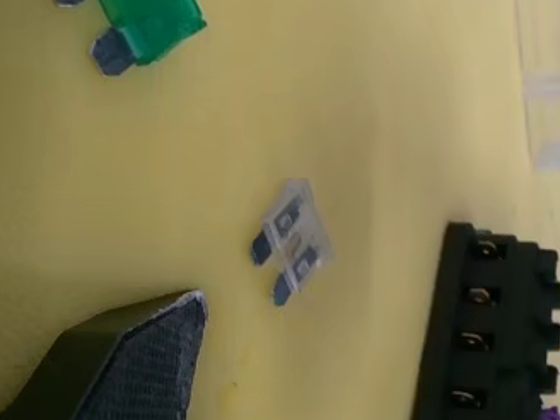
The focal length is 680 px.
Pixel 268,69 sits 12 cm from the camera.
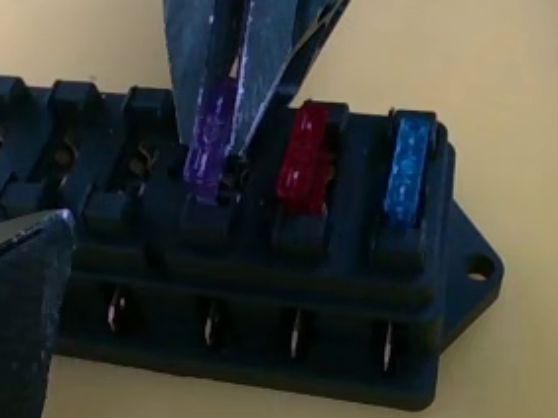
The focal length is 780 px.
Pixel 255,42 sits 12 cm from the camera.
